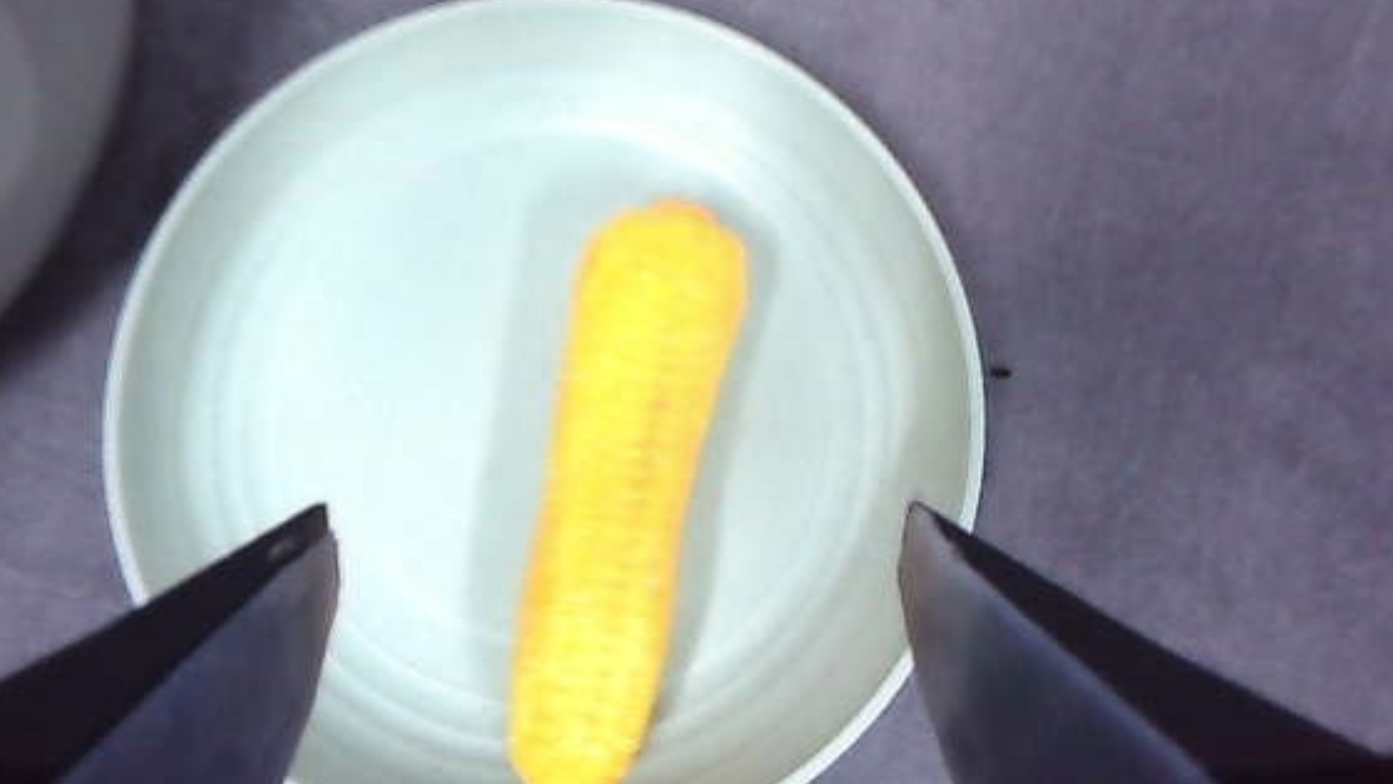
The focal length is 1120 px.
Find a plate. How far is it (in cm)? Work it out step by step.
Pixel: (343, 318)
Opposite edges: (283, 82), (821, 771)
Size in the image = sqrt((821 - 283)^2 + (771 - 82)^2) = 874 px
Physical size ≈ 20.0 cm
Distance = focal length * physical size / size in the image = 1120 * 20.0 / 874 = 25.6 cm
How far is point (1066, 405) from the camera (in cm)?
27.9
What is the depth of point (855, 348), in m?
0.277
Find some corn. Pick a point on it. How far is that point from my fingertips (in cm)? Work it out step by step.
Where the fingertips would meet: pixel (619, 532), depth ≈ 13.4 cm
Corn: pixel (659, 296), depth ≈ 24.6 cm
Ahead = object depth - fingertip depth = 24.6 - 13.4 = 11.2 cm
Right of the fingertips ≈ 0.9 cm
Down from the fingertips ≈ -3.0 cm
Straight-line distance = sqrt(ahead^2 + right^2 + down^2) = sqrt(11.2^2 + 0.9^2 + (-3.0)^2) = 11.6 cm
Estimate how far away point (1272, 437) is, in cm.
27.6
